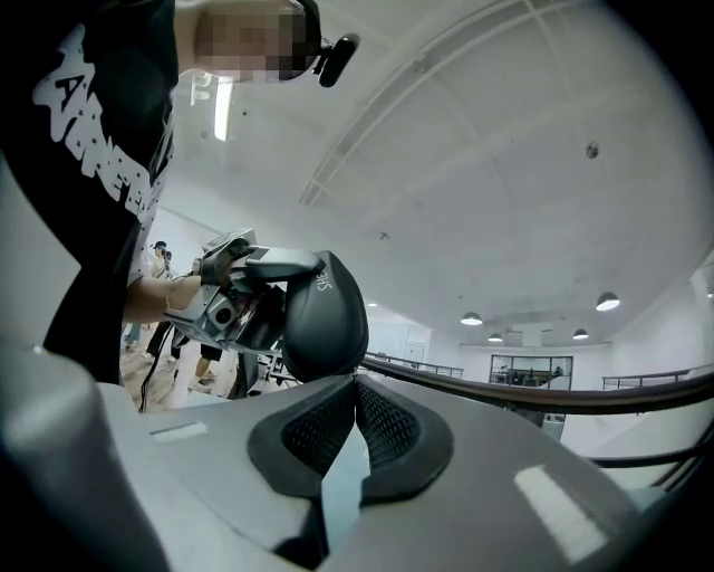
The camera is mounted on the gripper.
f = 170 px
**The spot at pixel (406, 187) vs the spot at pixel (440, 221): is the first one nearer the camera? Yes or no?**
yes

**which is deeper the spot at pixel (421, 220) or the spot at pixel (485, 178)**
spot at pixel (421, 220)

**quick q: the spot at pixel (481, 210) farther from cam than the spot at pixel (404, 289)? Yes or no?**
no

